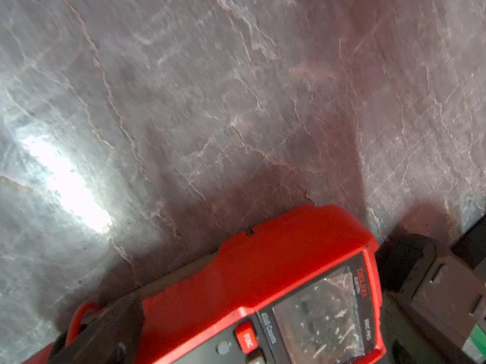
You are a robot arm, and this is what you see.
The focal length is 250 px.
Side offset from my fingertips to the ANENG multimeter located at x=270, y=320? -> Right: 0.004 meters.
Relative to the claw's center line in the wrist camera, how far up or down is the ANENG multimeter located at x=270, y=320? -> Down: 0.010 meters.
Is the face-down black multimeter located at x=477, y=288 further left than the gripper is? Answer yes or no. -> No.
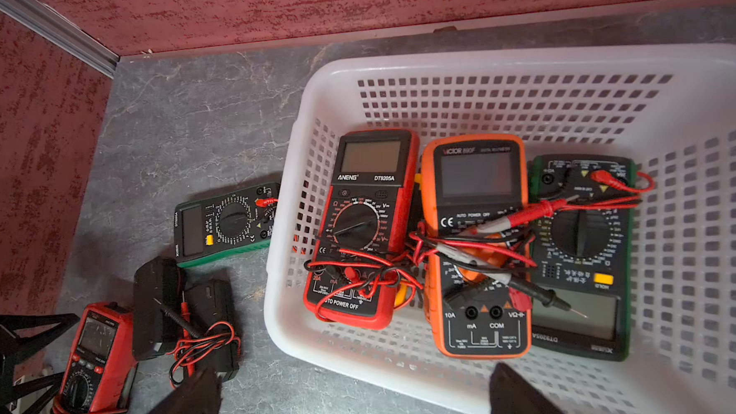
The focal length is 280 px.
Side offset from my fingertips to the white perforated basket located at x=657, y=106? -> Right: 0.256 meters.
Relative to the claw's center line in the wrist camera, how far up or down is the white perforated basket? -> Up: 0.065 meters.
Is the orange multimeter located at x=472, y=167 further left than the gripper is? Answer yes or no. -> No.
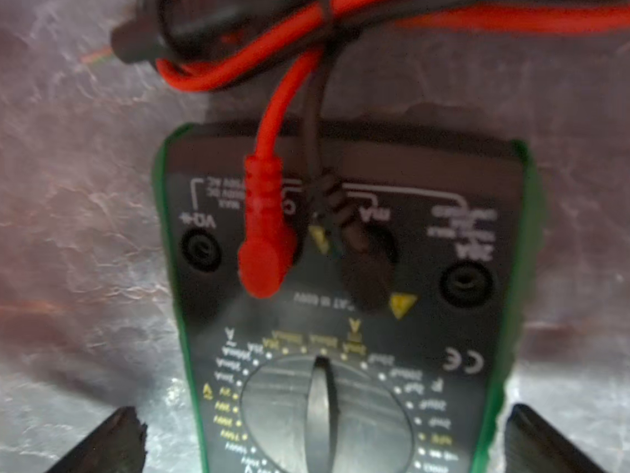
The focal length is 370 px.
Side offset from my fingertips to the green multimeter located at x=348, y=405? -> Right: 0.007 meters.
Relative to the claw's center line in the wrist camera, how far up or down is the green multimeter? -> Up: 0.009 meters.
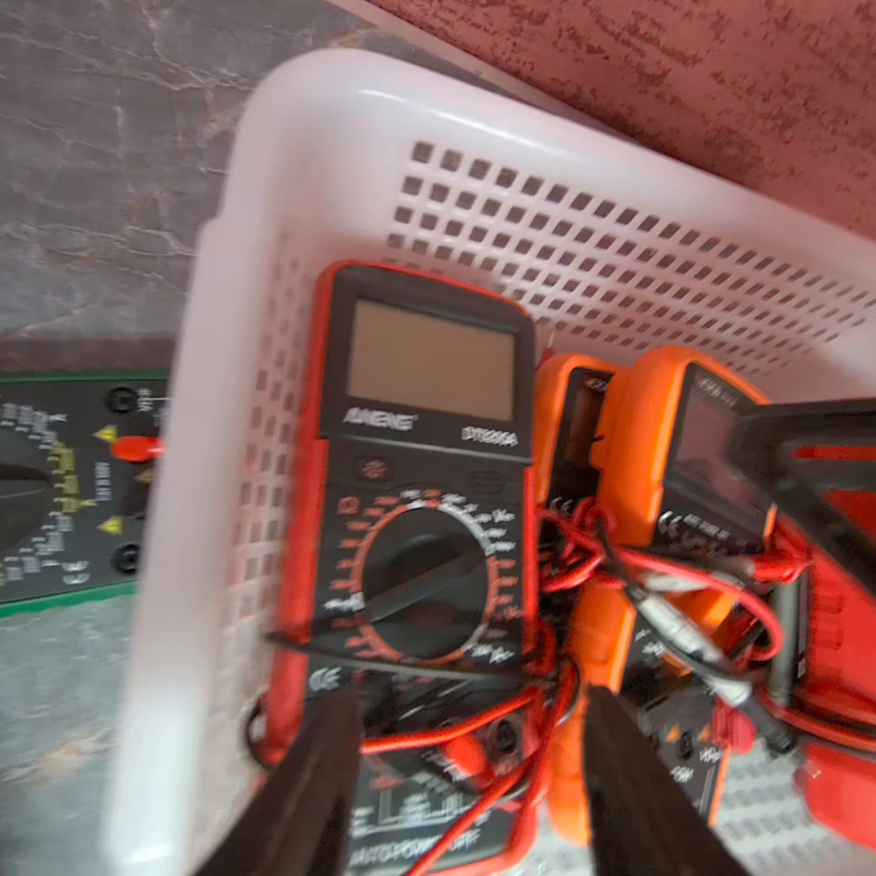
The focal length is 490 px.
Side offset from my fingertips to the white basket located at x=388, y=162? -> Left: 0.028 meters.
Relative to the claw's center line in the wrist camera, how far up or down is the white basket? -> Up: 0.090 meters.
